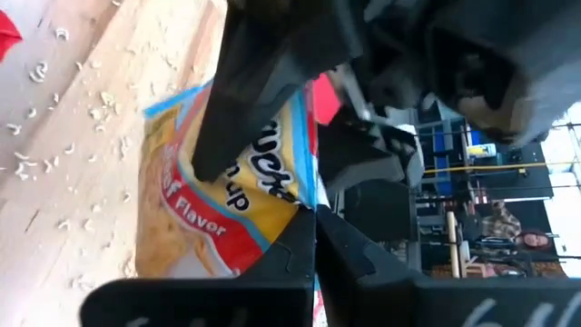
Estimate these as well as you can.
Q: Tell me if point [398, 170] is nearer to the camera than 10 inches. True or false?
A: True
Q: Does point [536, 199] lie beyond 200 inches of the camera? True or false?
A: False
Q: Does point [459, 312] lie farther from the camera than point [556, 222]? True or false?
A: False
